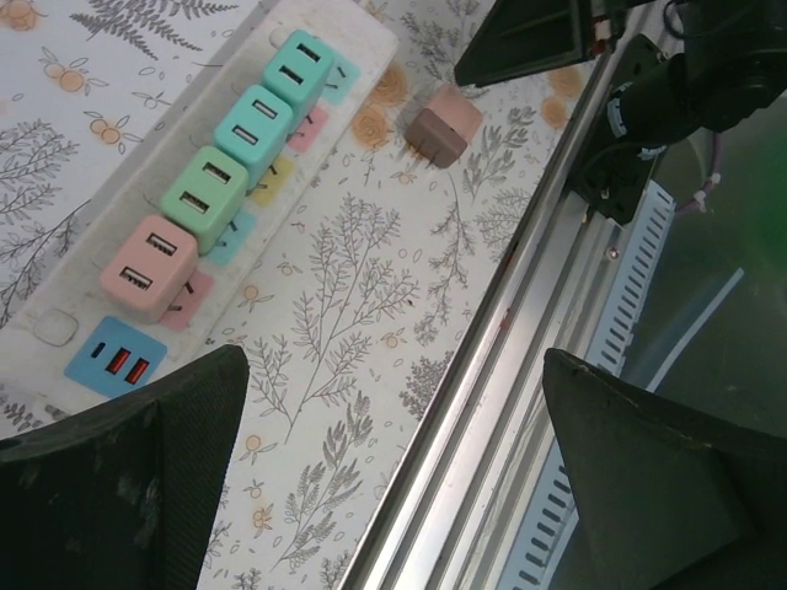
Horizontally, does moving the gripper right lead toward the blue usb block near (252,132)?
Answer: no
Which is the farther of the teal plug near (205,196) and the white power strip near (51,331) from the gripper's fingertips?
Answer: the white power strip
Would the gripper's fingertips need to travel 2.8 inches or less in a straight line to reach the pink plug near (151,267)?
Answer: no
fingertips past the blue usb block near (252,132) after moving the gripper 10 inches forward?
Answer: yes
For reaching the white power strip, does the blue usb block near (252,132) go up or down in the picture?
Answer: down
